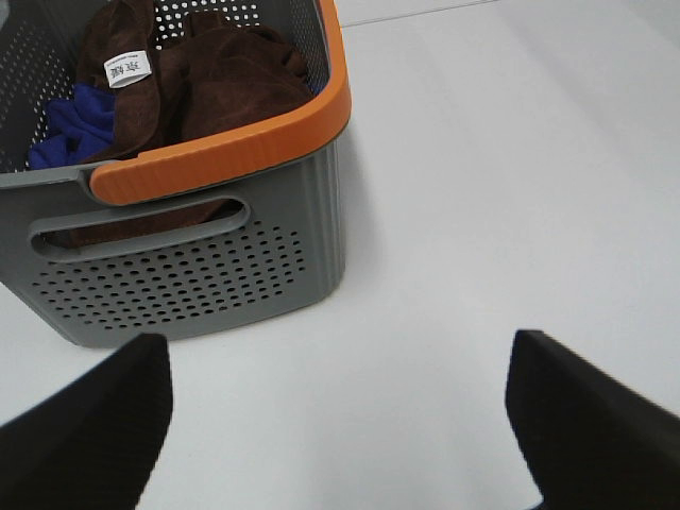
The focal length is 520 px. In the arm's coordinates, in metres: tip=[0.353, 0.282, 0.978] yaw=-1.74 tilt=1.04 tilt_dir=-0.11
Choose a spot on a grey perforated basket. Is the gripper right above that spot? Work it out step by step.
Grey perforated basket: pixel (192, 281)
Going straight down, the gripper lands: below the image
Offset right in the image ≈ -0.108 m
Offset up in the image ≈ 0.141 m
Image right, in the arm's axes = (cos(yaw), sin(yaw)) = (cos(-1.74), sin(-1.74)) = (-0.168, -0.986)
Image up, in the arm's axes = (-sin(yaw), cos(yaw)) = (0.986, -0.168)
Move = offset right · image right + offset up · image up = -0.108 · (-0.168, -0.986) + 0.141 · (0.986, -0.168) = (0.157, 0.083) m
Goal = tip + move = (0.353, 0.282) + (0.157, 0.083) = (0.510, 0.365) m
Length of the move = √(0.157² + 0.083²) = 0.178 m
Lined up (within 0.02 m)? 0.178 ≥ 0.02, so no
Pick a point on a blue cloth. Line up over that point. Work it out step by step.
Blue cloth: pixel (69, 128)
Going straight down, the gripper lands: below the image
Offset right in the image ≈ -0.245 m
Offset up in the image ≈ 0.304 m
Image right, in the arm's axes = (cos(yaw), sin(yaw)) = (cos(-1.74), sin(-1.74)) = (-0.168, -0.986)
Image up, in the arm's axes = (-sin(yaw), cos(yaw)) = (0.986, -0.168)
Move = offset right · image right + offset up · image up = -0.245 · (-0.168, -0.986) + 0.304 · (0.986, -0.168) = (0.341, 0.190) m
Goal = tip + move = (0.353, 0.282) + (0.341, 0.190) = (0.694, 0.472) m
Length of the move = √(0.341² + 0.190²) = 0.390 m
Lined up before the move (within 0.02 m)? 0.390 ≥ 0.02, so no
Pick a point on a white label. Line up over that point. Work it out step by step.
White label: pixel (125, 69)
Going straight down, the gripper lands: below the image
Offset right in the image ≈ -0.175 m
Offset up in the image ≈ 0.306 m
Image right, in the arm's axes = (cos(yaw), sin(yaw)) = (cos(-1.74), sin(-1.74)) = (-0.168, -0.986)
Image up, in the arm's axes = (-sin(yaw), cos(yaw)) = (0.986, -0.168)
Move = offset right · image right + offset up · image up = -0.175 · (-0.168, -0.986) + 0.306 · (0.986, -0.168) = (0.331, 0.121) m
Goal = tip + move = (0.353, 0.282) + (0.331, 0.121) = (0.684, 0.403) m
Length of the move = √(0.331² + 0.121²) = 0.352 m
Lined up before the move (within 0.02 m)? 0.352 ≥ 0.02, so no
